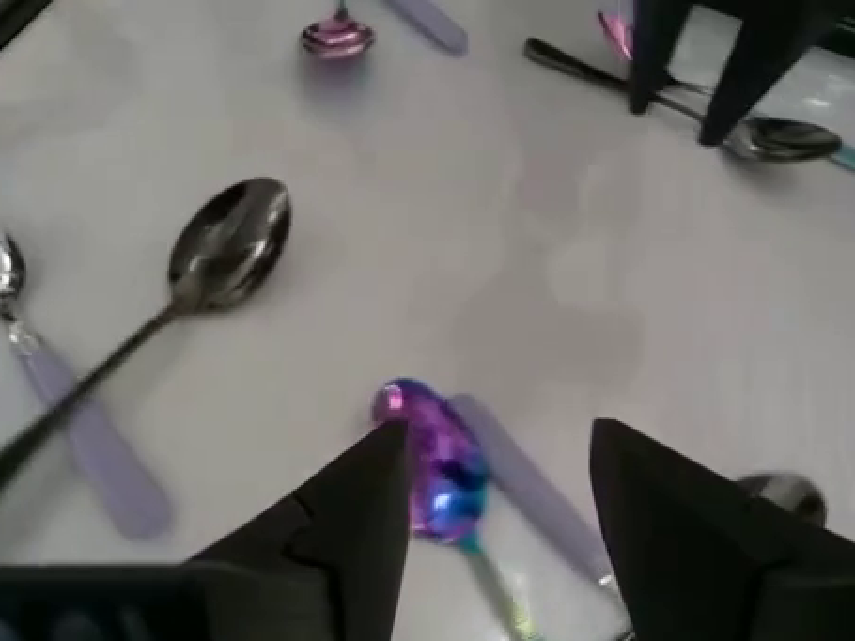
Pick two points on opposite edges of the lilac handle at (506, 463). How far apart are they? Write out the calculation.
Physical size ≈ 9.8 cm
Opposite edges: (450, 399), (609, 579)
Size in the image = √((609 - 450)² + (579 - 399)²) = 240 px
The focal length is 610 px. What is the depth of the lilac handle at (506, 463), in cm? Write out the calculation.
Depth = focal length · physical size / size in the image = 610 · 9.8 / 240 = 24.9 cm
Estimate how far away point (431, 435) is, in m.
0.234
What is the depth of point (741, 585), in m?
0.062
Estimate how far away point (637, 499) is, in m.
0.085
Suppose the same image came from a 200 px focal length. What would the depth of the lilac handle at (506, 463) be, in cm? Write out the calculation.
Depth = focal length · physical size / size in the image = 200 · 9.8 / 240 = 8.2 cm
